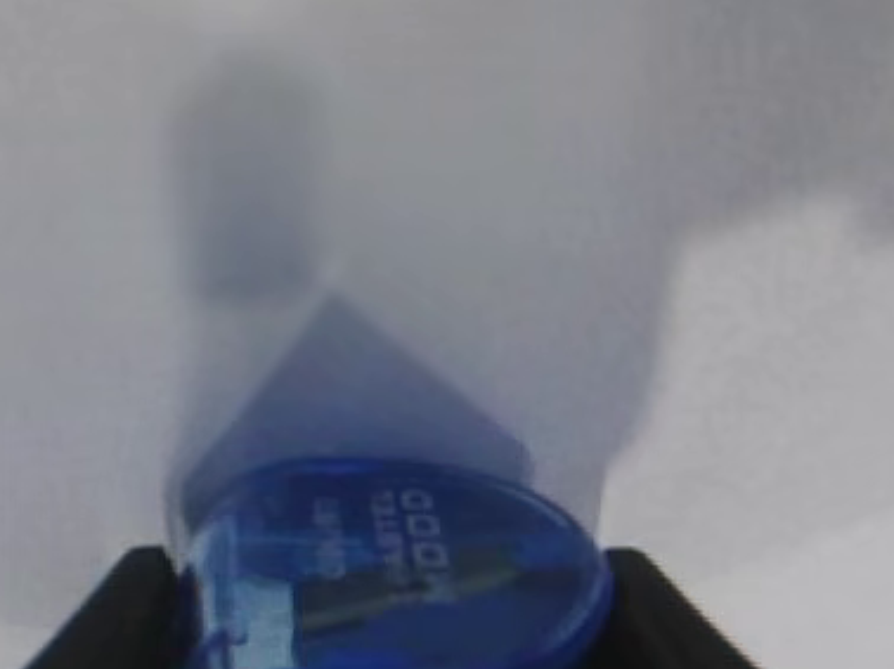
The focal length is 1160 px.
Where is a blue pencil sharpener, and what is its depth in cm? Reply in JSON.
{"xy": [396, 618], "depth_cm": 10.0}
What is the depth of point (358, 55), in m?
0.104
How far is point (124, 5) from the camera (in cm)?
10.1
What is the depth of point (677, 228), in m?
0.114
